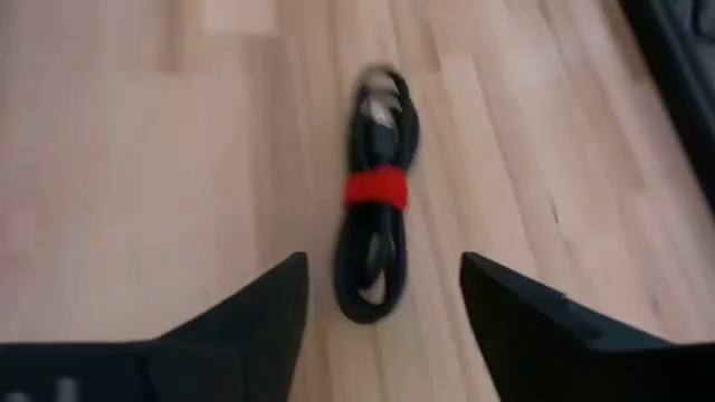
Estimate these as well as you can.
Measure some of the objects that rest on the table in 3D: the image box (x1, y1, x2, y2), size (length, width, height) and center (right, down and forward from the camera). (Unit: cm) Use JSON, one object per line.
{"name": "black bundled cable", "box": [333, 67, 419, 324], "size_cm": [14.2, 3.5, 2.3], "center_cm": [1.1, -1.3, 18.3]}

